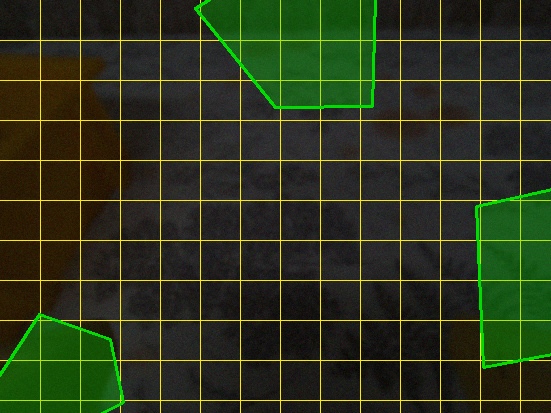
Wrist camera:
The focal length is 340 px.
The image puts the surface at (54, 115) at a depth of 16.2 centimeters.
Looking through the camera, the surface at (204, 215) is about 21.5 centimeters away.
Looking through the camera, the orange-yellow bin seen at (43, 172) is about 16.2 centimeters away.
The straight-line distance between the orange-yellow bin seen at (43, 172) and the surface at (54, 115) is 2.8 centimeters.
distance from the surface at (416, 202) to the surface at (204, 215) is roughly 13.4 centimeters
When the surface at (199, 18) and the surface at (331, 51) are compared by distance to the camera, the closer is the surface at (331, 51).
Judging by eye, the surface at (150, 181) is 23.8 centimeters from the camera.
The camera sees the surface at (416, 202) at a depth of 21.1 centimeters.
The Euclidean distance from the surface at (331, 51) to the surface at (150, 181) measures 22.9 centimeters.
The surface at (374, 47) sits 34.3 centimeters from the camera.
